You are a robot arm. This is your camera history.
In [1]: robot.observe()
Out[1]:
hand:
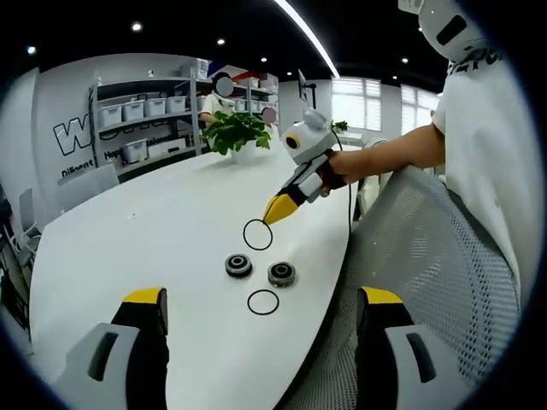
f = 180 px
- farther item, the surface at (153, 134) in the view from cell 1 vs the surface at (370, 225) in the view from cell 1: The surface at (153, 134) in the view from cell 1
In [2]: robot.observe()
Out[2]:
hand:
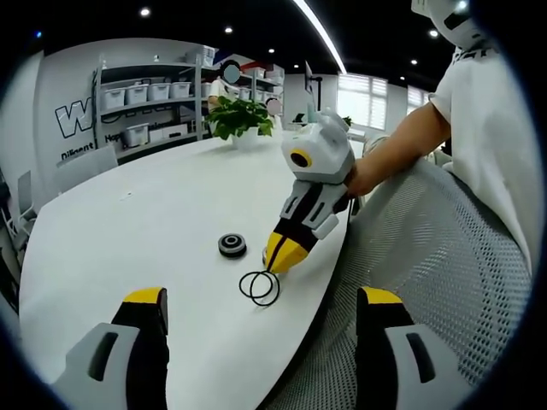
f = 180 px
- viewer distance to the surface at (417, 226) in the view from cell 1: 18.0 cm
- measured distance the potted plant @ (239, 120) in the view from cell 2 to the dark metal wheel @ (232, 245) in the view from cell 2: 75.0 cm
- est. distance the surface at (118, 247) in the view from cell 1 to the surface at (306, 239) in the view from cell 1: 44.9 cm
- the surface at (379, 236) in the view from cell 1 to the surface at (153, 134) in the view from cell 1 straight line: 299.7 cm
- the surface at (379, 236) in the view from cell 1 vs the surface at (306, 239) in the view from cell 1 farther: The surface at (306, 239) in the view from cell 1
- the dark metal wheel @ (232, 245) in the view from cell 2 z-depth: 26.1 cm
